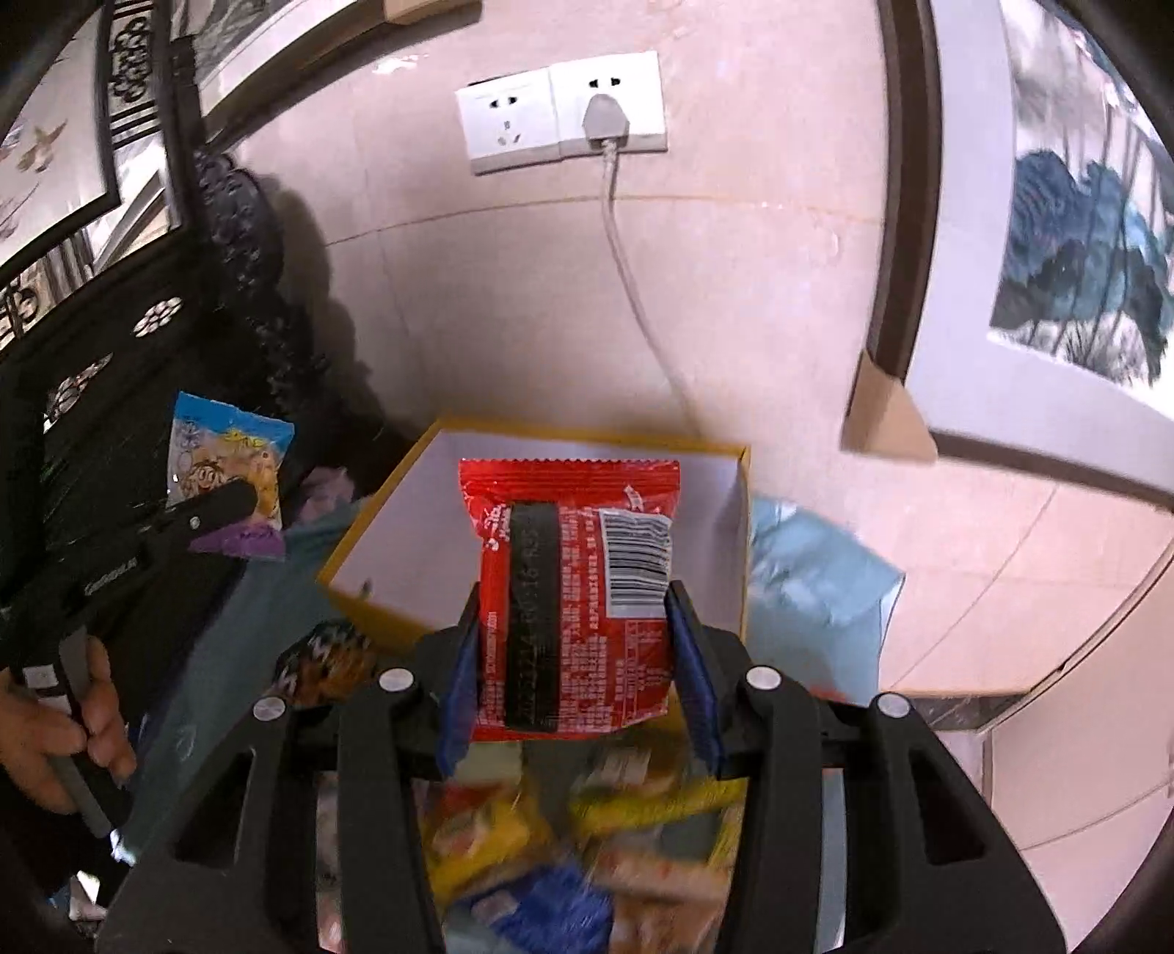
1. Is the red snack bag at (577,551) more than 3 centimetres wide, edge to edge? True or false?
true
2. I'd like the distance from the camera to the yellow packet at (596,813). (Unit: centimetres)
approx. 24.5 centimetres
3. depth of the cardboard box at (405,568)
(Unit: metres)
approx. 0.430 metres
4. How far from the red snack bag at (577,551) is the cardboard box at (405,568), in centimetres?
approx. 37.5 centimetres
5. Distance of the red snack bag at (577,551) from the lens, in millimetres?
approx. 109 millimetres
